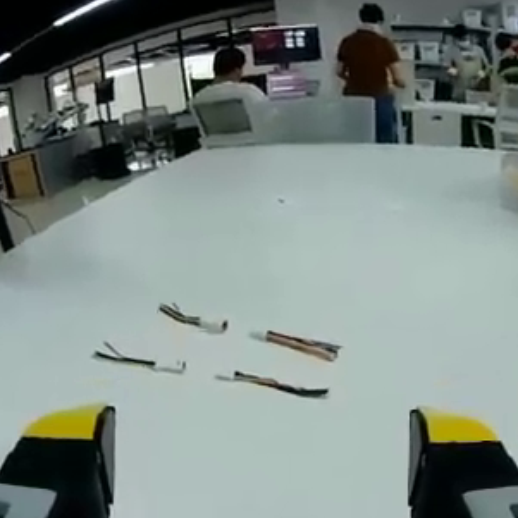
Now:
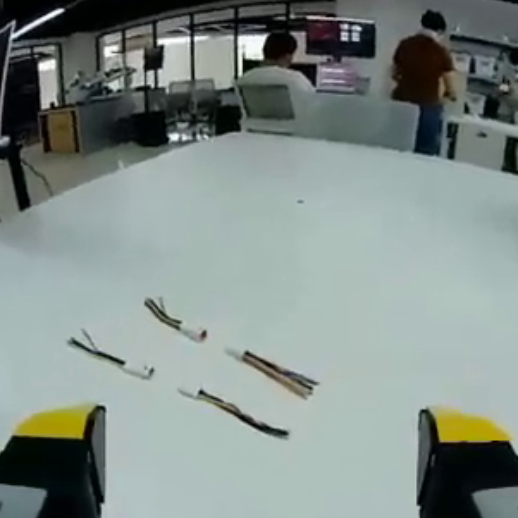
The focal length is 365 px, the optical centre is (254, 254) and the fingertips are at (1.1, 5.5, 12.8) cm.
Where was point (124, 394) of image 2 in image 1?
[159, 390]
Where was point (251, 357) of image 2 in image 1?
[275, 335]
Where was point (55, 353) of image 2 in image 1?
[81, 367]
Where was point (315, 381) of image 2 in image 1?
[337, 345]
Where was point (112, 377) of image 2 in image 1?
[144, 377]
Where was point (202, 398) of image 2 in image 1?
[238, 379]
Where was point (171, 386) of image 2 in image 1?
[206, 374]
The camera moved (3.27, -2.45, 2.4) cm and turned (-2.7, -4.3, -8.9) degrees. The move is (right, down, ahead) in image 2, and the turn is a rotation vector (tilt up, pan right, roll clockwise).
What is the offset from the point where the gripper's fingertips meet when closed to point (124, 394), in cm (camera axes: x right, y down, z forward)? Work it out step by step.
In image 1: (159, 390)
Lens distortion: too large to triangulate
Depth by eye ≈ 25.9 cm
Right of the camera ≈ -10.2 cm
Down from the camera ≈ 11.0 cm
From the fingertips = (right, down, depth) − fingertips = (-10.2, 11.0, 25.9) − (1.1, 5.5, 12.8) = (-11.3, 5.5, 13.1) cm
Between the fingers? no
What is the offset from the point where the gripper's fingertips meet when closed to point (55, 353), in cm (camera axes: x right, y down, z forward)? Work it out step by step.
In image 1: (81, 367)
Lens distortion: too large to triangulate
Depth by eye ≈ 29.5 cm
Right of the camera ≈ -18.4 cm
Down from the camera ≈ 9.2 cm
From the fingertips = (right, down, depth) − fingertips = (-18.4, 9.2, 29.5) − (1.1, 5.5, 12.8) = (-19.5, 3.7, 16.7) cm
Between the fingers? no
